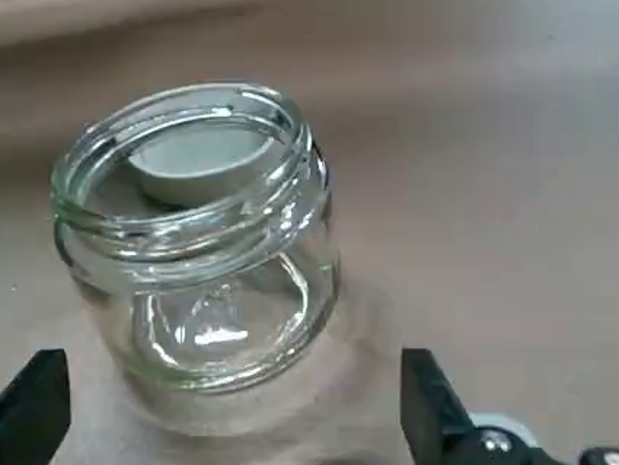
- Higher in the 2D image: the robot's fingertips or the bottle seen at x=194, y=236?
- The bottle seen at x=194, y=236
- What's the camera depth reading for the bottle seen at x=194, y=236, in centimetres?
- 14.7 centimeters
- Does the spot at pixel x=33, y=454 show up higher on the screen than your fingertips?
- No
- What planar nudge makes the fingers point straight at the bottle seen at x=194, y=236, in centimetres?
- Left: 1.1 centimeters / up: 3.5 centimeters
